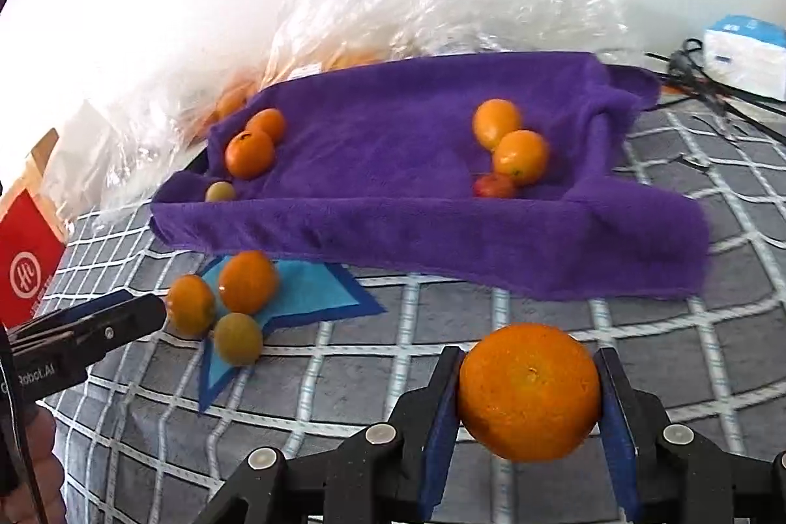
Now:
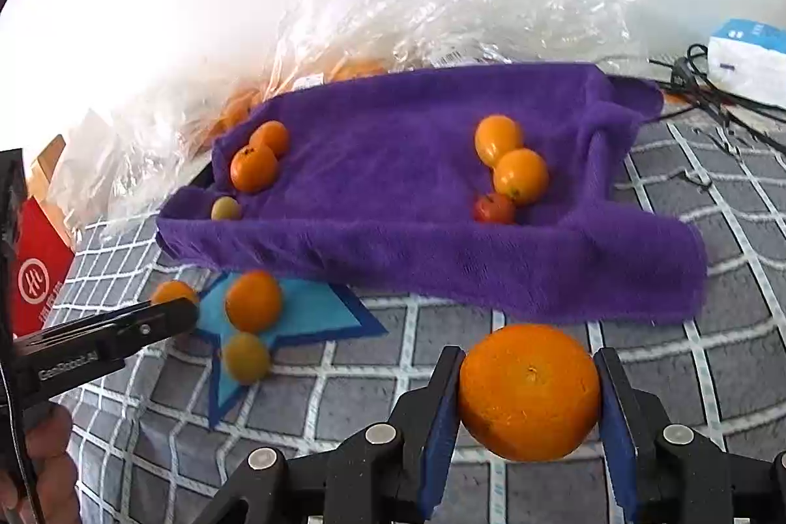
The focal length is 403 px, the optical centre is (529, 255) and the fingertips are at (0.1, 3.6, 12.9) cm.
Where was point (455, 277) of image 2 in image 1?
[457, 254]
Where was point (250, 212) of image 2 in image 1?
[246, 196]
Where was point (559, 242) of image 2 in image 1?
[566, 215]
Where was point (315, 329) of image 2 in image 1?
[310, 309]
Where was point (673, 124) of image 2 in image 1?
[671, 112]
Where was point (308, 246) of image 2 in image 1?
[305, 226]
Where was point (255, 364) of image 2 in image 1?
[248, 346]
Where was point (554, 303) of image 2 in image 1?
[559, 280]
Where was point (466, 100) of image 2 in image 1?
[467, 87]
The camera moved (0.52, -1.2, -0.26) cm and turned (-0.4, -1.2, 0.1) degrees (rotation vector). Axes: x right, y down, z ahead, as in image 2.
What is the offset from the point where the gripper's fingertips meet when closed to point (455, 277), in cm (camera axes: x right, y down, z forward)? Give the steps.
Same point in image 1: (457, 254)
Lens distortion: small
Without the rotation = (457, 254) rotated by (0.4, 1.2, -0.1) degrees = (466, 251)
Shift in y = 251 - 277 = -26 px
Pixels from centre = 251 - 255 = -4 px
Depth = (focal length × move down - pixels from centre × move ahead) / shift = (403 × (-1.2) - (-4) × (-0.26)) / (-26) = (-483.6 - 1.04) / (-26) = -484.64 / (-26) = 18.6 cm
Right of the camera = (x - centre x) × depth / focal length = (455 - 529) × 18.6 / 403 = -3.4 cm
Down from the camera = (y - centre y) × depth / focal length = (277 - 255) × 18.6 / 403 = 1.0 cm
Offset = (right, down, depth) - fingertips = (-3.4, 1.0, 18.6) - (0.1, 3.6, 12.9) = (-3.5, -2.6, 5.7) cm
If I closed now, would that point be between the fingertips? no
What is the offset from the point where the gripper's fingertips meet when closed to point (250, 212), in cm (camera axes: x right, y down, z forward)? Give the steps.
Same point in image 1: (246, 196)
Lens distortion: too large to triangulate
Estimated depth ≈ 24.7 cm
Right of the camera ≈ -20.9 cm
Down from the camera ≈ -3.2 cm
Offset = (right, down, depth) - fingertips = (-20.9, -3.2, 24.7) - (0.1, 3.6, 12.9) = (-21.0, -6.8, 11.8) cm
If I closed now, would that point be between the fingertips? no
